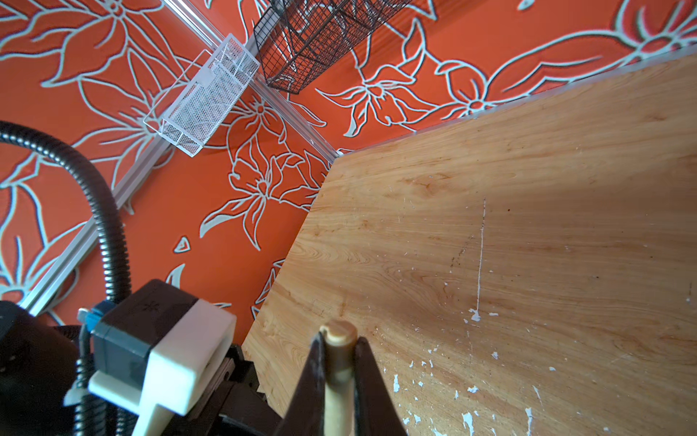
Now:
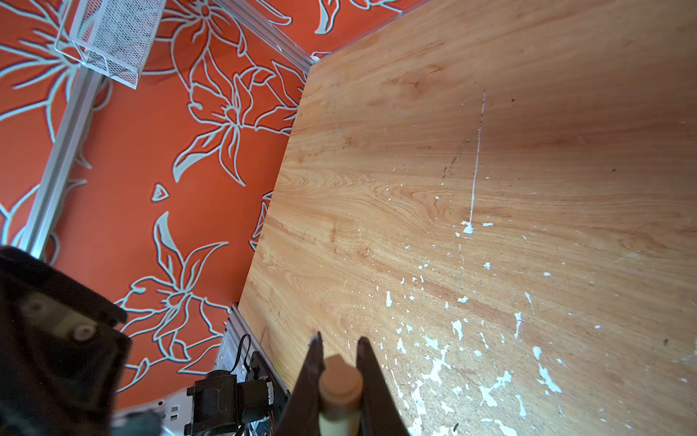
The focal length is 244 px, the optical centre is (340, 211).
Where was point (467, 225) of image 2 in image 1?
[474, 312]
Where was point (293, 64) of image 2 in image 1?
[321, 155]
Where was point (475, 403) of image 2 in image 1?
out of view
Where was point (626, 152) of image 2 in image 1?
[604, 264]
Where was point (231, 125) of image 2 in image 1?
[260, 196]
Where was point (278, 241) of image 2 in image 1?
[283, 309]
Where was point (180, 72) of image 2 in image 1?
[229, 149]
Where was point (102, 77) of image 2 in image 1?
[169, 145]
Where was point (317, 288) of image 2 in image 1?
hidden
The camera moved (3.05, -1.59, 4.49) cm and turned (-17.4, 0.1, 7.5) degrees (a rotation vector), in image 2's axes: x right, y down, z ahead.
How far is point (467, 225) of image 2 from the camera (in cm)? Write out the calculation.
In image 1: (474, 312)
Lens distortion: small
Corrected for the turn = (474, 312) rotated by (17.4, -0.1, -7.5) degrees = (472, 216)
Shift in y = 216 - 225 = -9 px, too small to triangulate
Estimated depth ≈ 29.3 cm
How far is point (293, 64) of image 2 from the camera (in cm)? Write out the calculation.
In image 1: (321, 155)
Lens distortion: small, but non-square pixels can throw off triangulation
Estimated depth ≈ 75.9 cm
